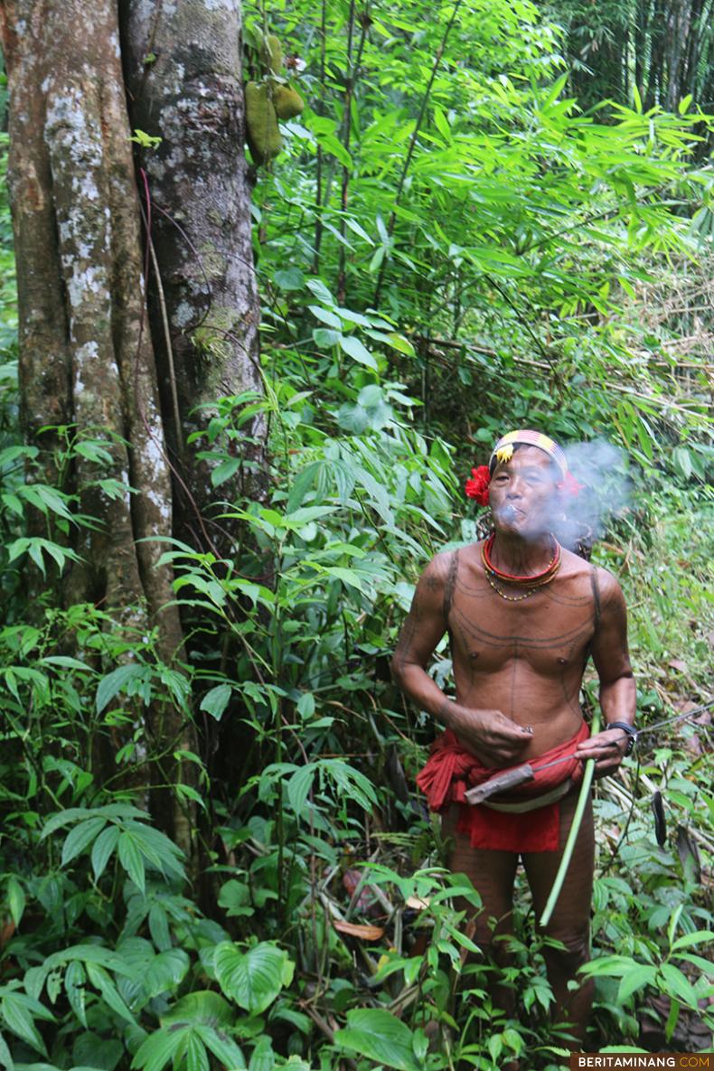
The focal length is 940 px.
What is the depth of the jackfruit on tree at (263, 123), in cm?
297.3
